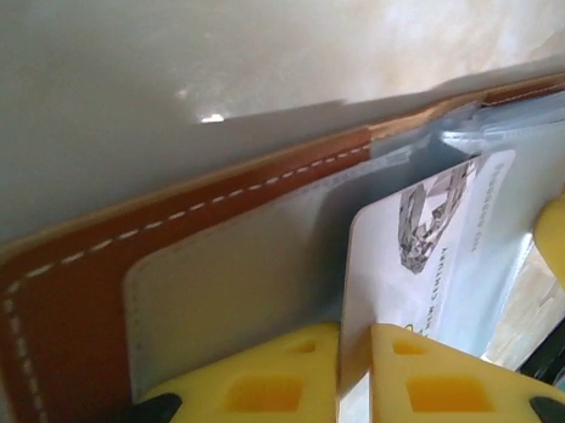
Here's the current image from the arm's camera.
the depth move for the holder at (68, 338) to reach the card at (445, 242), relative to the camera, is farther
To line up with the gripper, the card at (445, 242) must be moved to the left in this image.
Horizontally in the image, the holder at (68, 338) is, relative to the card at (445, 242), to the left.
